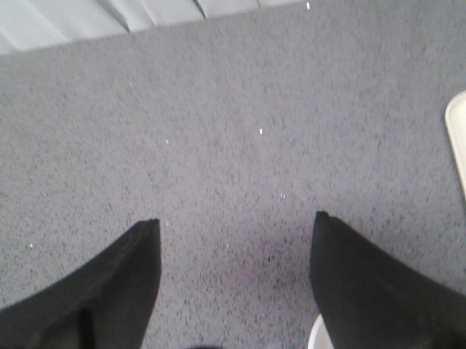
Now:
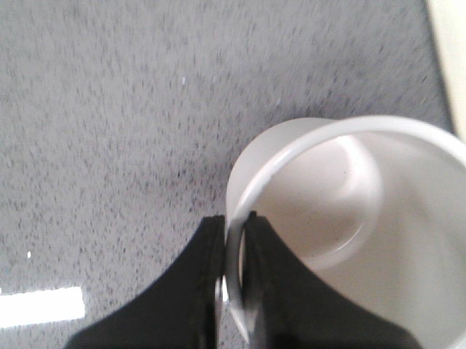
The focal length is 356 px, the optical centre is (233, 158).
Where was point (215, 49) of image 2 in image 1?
[308, 180]
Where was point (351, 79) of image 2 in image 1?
[405, 216]
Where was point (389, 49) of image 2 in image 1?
[433, 200]
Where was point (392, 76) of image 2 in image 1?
[435, 219]
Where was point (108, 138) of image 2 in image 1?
[223, 228]
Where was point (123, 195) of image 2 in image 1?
[227, 270]
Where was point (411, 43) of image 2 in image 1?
[449, 199]
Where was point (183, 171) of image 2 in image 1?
[275, 260]
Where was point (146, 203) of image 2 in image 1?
[243, 280]
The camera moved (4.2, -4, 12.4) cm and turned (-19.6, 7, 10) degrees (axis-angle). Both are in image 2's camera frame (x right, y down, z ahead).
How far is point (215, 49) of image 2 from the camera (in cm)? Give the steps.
Match in image 1: (308, 180)
Lens distortion: small
With the camera's turn undone = (308, 180) rotated by (19.6, -7, -10) degrees = (257, 47)
Parallax in x = 257 − 215 = 42 px
Pixels from centre = 257 − 233 = 24 px
Depth = (focal length × move right − pixels from centre × move ahead) / parallax = (356 × 4.2 − 24 × 12.4) / 42 = (1495.2 − 297.6) / 42 = 1197.6 / 42 = 28.5 cm
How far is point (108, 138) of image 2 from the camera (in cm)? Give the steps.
Match in image 1: (223, 228)
Lens distortion: small
With the camera's turn undone = (223, 228) rotated by (19.6, -7, -10) degrees = (181, 110)
Parallax in x = 181 − 108 = 73 px
Pixels from centre = 181 − 233 = -52 px
Depth = (focal length × move right − pixels from centre × move ahead) / parallax = (356 × 4.2 − (-52) × 12.4) / 73 = (1495.2 − (-644.8)) / 73 = 2140 / 73 = 29.3 cm
